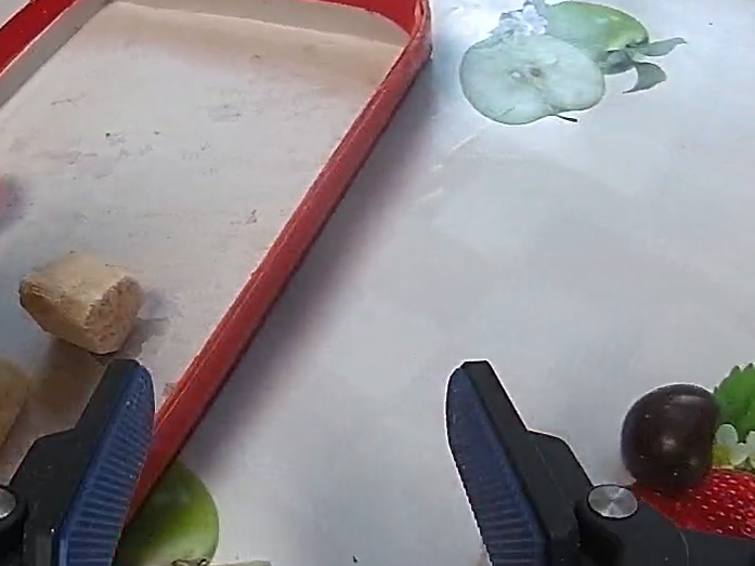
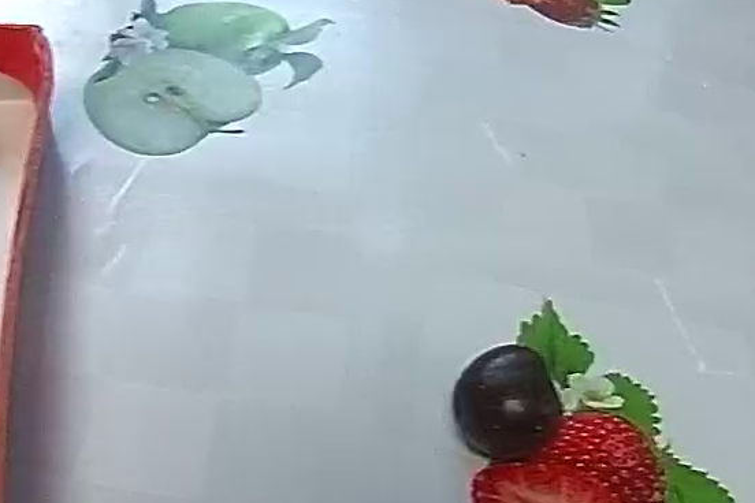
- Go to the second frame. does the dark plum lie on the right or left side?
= right
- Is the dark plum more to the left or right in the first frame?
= right
